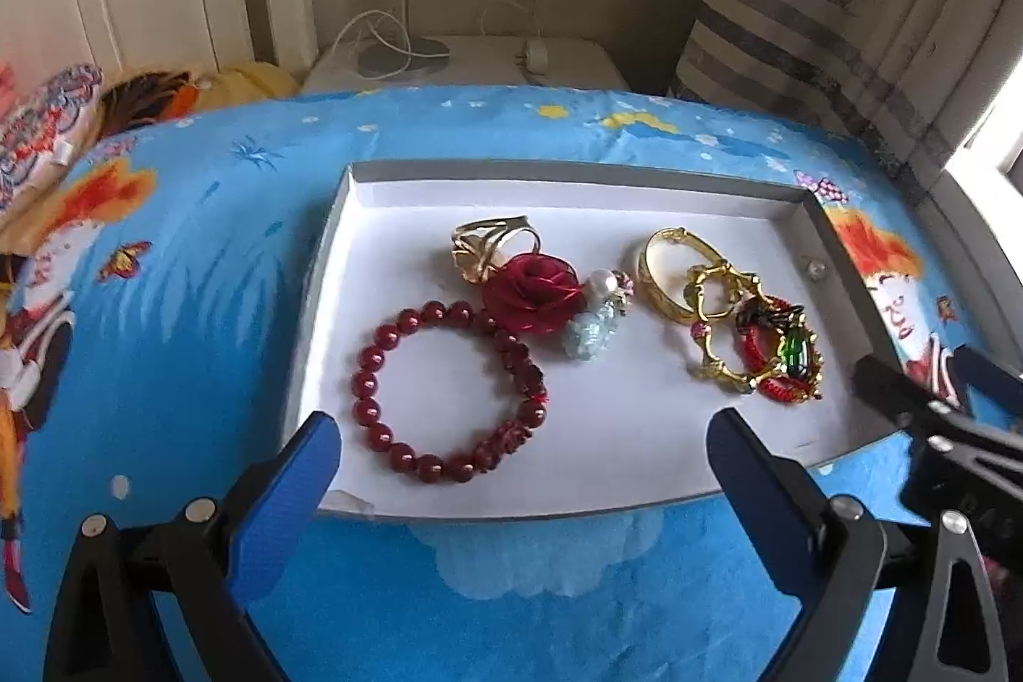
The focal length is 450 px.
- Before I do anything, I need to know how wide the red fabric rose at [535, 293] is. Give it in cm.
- roughly 4.0 cm
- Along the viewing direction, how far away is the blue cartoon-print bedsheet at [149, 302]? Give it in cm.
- roughly 18.3 cm
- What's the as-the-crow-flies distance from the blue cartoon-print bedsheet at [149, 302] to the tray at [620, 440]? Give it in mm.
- roughly 254 mm
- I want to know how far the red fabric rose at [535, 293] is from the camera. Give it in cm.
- roughly 18.8 cm
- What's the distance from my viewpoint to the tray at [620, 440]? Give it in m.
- roughly 0.176 m
